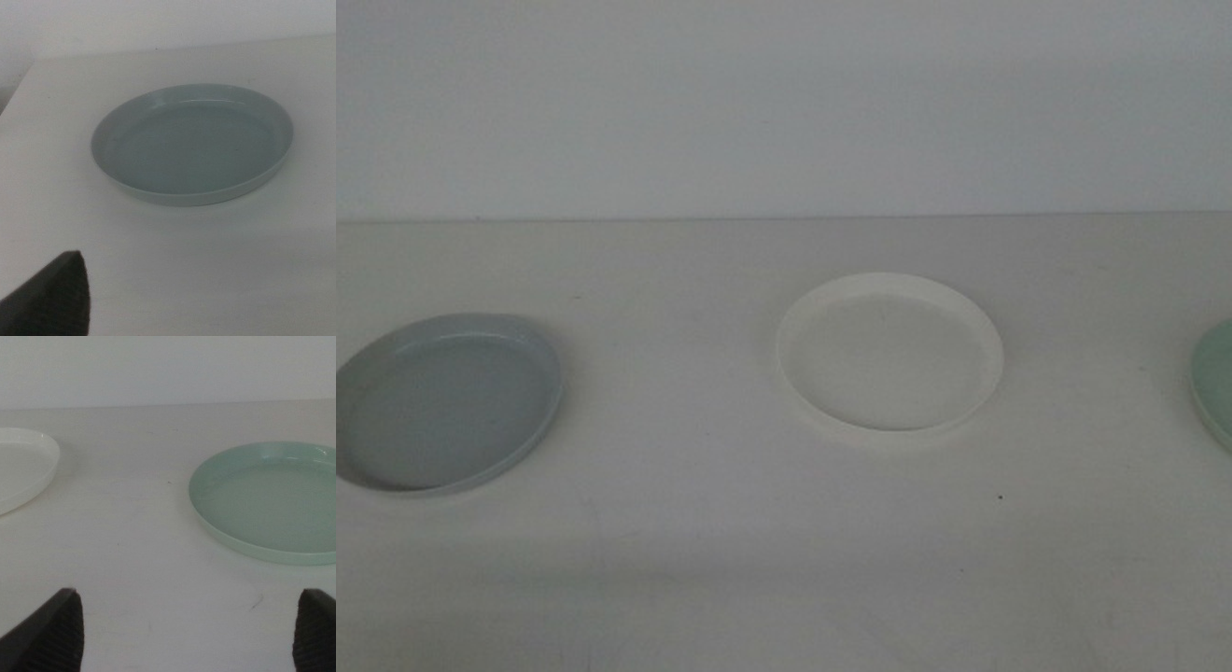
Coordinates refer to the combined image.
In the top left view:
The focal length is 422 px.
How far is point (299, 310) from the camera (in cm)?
25.2
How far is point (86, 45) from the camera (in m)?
0.60
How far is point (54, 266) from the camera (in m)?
0.10
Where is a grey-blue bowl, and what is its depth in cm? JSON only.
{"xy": [191, 141], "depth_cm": 40.9}
